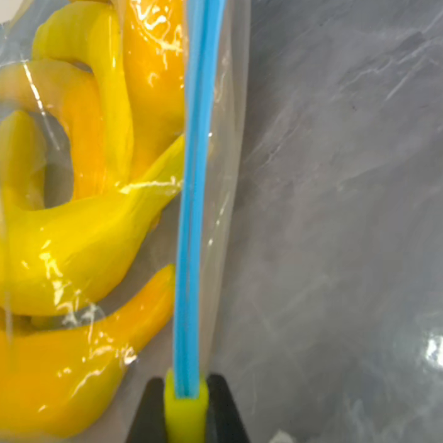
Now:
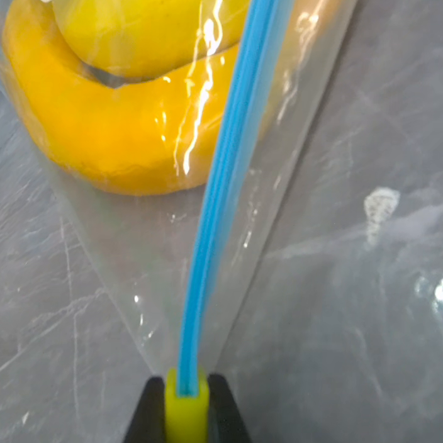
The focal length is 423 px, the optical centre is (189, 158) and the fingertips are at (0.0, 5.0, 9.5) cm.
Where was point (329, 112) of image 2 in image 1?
[234, 334]
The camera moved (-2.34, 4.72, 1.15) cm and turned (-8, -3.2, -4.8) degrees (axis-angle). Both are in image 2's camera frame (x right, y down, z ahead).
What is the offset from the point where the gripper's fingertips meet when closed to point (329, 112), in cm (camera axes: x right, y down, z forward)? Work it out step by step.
Match in image 1: (234, 334)
Lens distortion: small, but non-square pixels can throw off triangulation
Depth by eye ~ 12.7 cm
Right of the camera = (x - centre x) * depth / focal length = (329 - 189) * 12.7 / 423 = 4.2 cm
Down from the camera = (y - centre y) * depth / focal length = (112 - 158) * 12.7 / 423 = -1.4 cm
Offset = (right, down, depth) - fingertips = (4.2, -1.4, 12.7) - (0.0, 5.0, 9.5) = (4.2, -6.4, 3.2) cm
Between the fingers? no
